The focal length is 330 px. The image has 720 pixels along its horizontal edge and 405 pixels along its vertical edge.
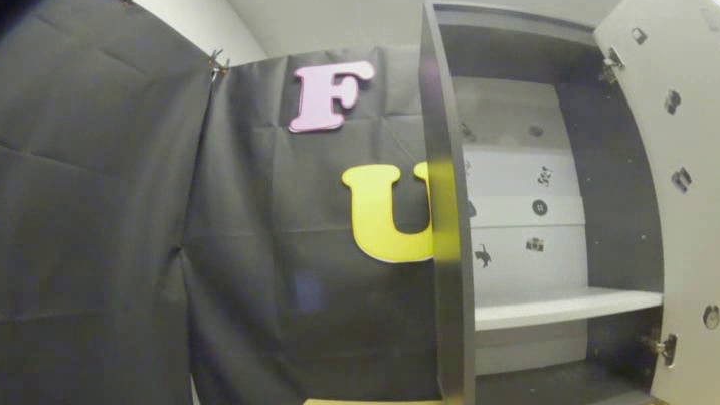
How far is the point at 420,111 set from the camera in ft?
3.339

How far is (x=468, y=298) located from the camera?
1.179 feet

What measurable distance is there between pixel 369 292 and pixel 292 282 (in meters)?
0.216

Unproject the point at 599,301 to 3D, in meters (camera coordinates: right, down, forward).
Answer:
(0.384, 0.164, 0.387)

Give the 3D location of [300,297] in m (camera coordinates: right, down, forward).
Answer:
(-0.168, 0.288, 0.828)

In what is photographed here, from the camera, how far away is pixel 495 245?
2.176 feet

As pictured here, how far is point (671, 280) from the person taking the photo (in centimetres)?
32.5

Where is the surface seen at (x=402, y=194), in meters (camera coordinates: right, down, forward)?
(0.118, -0.027, 0.896)

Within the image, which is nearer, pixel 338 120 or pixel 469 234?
pixel 469 234

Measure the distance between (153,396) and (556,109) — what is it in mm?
1396

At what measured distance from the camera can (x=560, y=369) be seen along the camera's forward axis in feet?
1.704

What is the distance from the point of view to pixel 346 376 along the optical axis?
0.760 m

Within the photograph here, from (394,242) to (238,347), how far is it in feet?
1.848

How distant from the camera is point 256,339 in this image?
798 mm

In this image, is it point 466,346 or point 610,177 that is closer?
point 466,346

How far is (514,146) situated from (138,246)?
1014 millimetres

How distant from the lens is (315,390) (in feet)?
2.471

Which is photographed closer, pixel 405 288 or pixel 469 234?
pixel 469 234

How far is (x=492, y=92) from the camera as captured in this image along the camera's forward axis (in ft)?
2.557

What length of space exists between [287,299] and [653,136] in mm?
952

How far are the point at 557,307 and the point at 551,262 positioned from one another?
0.274m

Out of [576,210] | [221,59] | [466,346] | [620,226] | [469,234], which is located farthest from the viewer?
[221,59]

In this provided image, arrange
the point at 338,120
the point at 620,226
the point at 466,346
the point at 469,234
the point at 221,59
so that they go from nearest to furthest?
the point at 466,346 → the point at 469,234 → the point at 620,226 → the point at 338,120 → the point at 221,59
